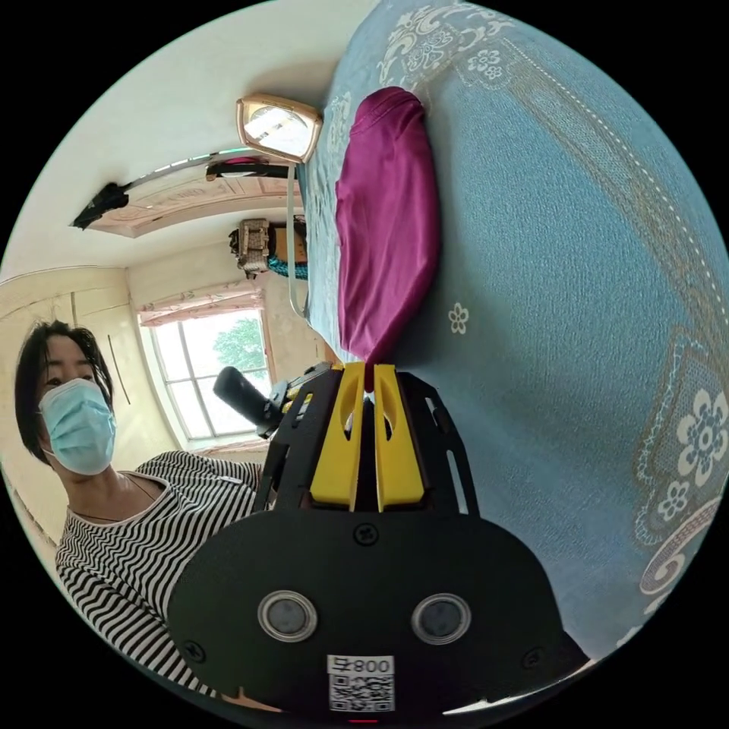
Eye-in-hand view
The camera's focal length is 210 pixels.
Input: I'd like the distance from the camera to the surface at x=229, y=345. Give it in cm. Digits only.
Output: 326
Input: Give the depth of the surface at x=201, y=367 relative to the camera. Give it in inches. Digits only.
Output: 126
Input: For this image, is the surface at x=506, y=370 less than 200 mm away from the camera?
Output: yes
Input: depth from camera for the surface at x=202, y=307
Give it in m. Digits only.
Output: 2.69
